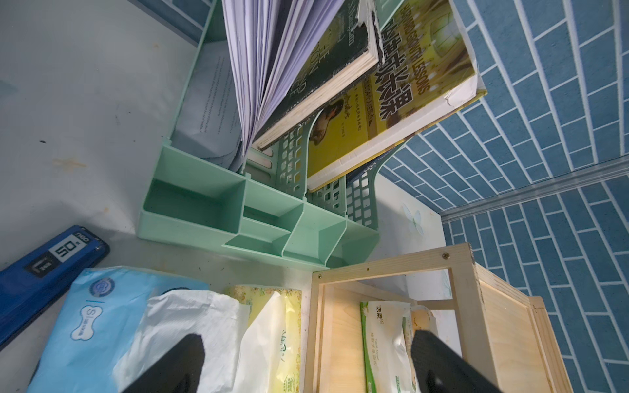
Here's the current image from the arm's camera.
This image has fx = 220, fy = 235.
Query: Would the gripper have to move left or right to meet the dark blue flat case at (x=51, y=262)?
Result: left
Query: Along the direction of approach, how far does the dark blue flat case at (x=51, y=262) lie ahead of the tips in inches? Leave out the unit.
Result: 3.0
